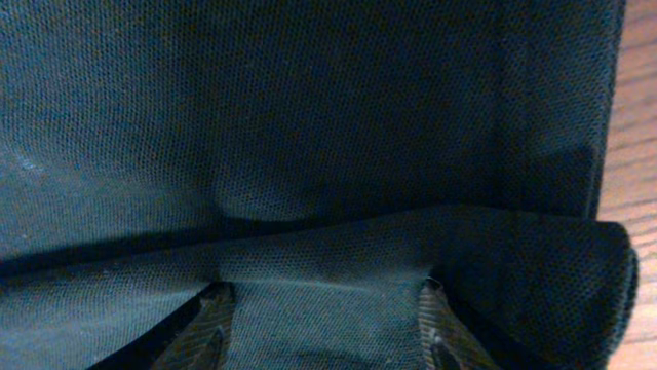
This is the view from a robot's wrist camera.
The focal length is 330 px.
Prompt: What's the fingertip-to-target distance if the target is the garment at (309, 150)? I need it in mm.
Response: I estimate 45 mm.

